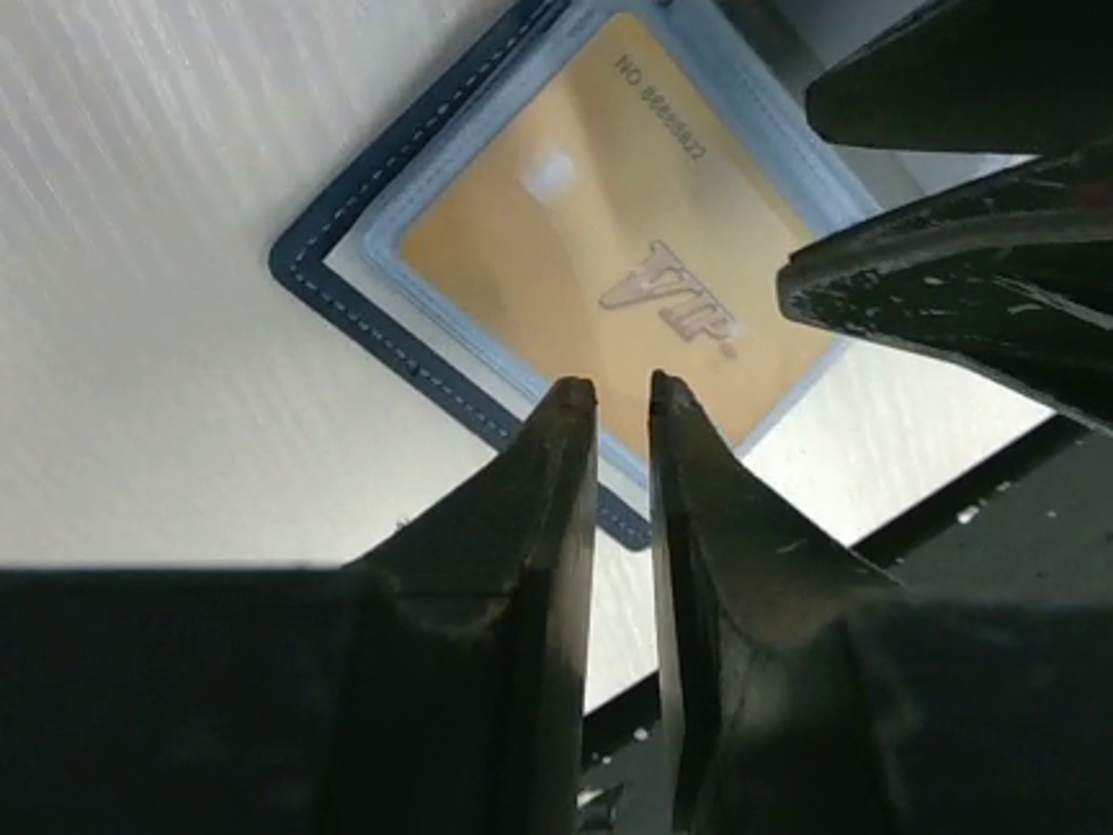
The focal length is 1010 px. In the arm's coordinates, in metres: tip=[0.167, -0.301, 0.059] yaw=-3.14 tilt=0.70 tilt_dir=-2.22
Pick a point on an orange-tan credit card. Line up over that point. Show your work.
Orange-tan credit card: pixel (614, 238)
Where the gripper would land: (536, 327)
Gap right in the picture ≈ 0.014 m
Gap up in the picture ≈ 0.015 m
Picture right, in the arm's axes = (cos(yaw), sin(yaw)) = (cos(-3.14), sin(-3.14)) = (-1.000, -0.002)
Picture up, in the arm's axes = (-sin(yaw), cos(yaw)) = (0.002, -1.000)
Move = gap right × picture right + gap up × picture up = 0.014 × (-1.000, -0.002) + 0.015 × (0.002, -1.000) = (-0.014, -0.015) m
New position = tip + move = (0.167, -0.301) + (-0.014, -0.015) = (0.153, -0.316) m
Length of the move = √((-0.014)² + (-0.015)²) = 0.021 m
Lined up before the move (within 0.02 m)? 0.021 ≥ 0.02, so no
